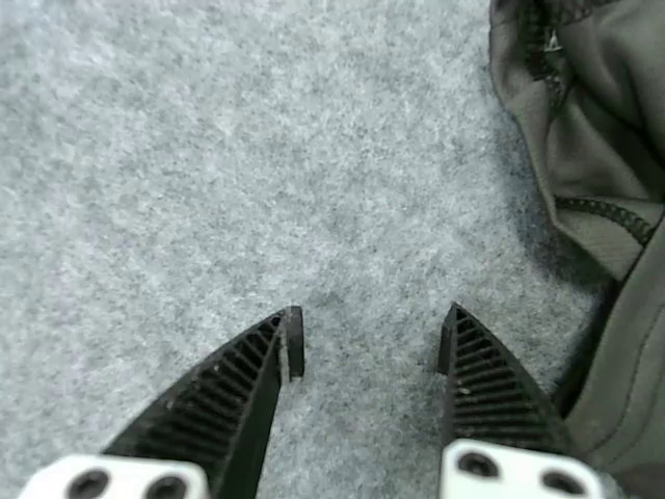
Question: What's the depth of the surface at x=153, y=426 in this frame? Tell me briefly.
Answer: 3.3 inches or so.

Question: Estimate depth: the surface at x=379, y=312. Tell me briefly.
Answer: Roughly 5.1 inches from the viewpoint.

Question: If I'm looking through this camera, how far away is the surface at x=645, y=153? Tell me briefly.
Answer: I'd say 5.0 inches.

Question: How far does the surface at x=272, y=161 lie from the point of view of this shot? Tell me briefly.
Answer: Estimated at 5.0 inches.

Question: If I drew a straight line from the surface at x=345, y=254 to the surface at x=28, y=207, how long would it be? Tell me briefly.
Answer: It comes to 3.4 inches.

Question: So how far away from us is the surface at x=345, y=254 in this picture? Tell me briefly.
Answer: The depth is 5.1 inches.

